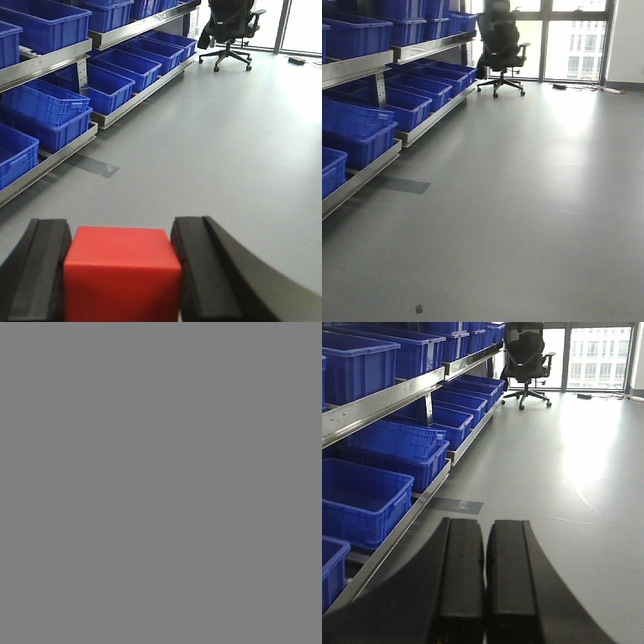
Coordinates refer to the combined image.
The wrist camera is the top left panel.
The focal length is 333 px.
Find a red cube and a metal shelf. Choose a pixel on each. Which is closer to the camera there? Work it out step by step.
Red cube: at (123, 271), depth ≈ 9.4 cm
Metal shelf: at (4, 79), depth ≈ 143.6 cm
Comparison: 9.4 < 143.6
Answer: red cube
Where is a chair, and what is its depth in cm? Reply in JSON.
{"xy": [230, 28], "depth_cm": 352.9}
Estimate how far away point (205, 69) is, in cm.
374.0
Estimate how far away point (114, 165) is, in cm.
211.5
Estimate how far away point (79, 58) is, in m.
1.872
